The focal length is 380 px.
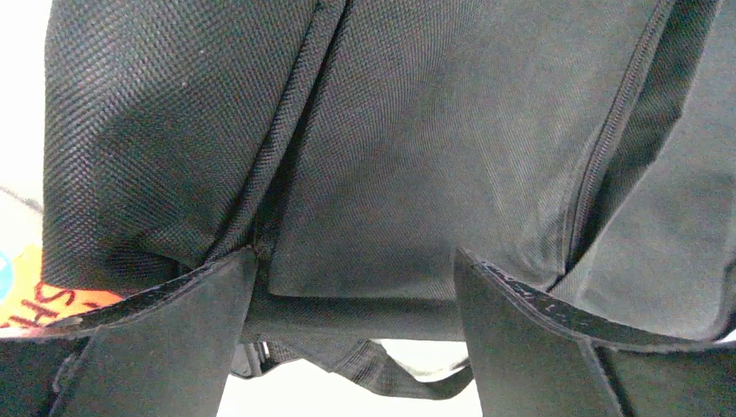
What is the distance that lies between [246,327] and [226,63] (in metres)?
0.10

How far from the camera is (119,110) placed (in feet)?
0.31

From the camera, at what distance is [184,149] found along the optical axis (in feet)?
0.35

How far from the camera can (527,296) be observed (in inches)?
3.68

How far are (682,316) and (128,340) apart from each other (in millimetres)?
343

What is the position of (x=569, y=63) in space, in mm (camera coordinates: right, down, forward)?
(95, -69, 174)

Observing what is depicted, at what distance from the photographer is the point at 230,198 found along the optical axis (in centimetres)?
12.1

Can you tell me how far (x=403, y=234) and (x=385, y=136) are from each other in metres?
0.04

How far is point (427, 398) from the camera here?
25.4 cm

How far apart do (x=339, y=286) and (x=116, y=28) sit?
0.11m

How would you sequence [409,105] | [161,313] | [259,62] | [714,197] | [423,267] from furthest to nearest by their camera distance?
[714,197] > [423,267] > [409,105] > [259,62] > [161,313]

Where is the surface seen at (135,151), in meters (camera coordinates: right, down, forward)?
(-0.062, -0.016, 0.100)

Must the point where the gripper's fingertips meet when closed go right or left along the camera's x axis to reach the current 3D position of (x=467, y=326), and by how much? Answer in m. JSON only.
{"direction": "right", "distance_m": 0.040}

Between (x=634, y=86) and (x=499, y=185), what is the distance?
0.297 ft

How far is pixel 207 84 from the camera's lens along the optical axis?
101 millimetres

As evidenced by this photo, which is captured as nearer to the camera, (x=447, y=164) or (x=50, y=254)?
(x=50, y=254)

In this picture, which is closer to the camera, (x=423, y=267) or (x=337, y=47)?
(x=337, y=47)

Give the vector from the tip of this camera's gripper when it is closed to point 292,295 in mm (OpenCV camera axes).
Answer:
(-23, 16, 0)

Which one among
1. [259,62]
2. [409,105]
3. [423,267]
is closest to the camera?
[259,62]

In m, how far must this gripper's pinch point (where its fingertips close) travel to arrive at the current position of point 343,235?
0.008

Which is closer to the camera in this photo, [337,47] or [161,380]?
[161,380]

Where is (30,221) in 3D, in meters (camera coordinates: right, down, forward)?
(-0.105, 0.003, 0.116)

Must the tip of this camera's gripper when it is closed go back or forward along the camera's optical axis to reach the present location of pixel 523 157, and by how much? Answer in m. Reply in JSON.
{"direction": "forward", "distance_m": 0.034}

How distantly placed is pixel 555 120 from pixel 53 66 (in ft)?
0.63

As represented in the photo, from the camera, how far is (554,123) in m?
0.18

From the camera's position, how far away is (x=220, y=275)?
0.11 m

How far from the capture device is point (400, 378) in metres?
0.24
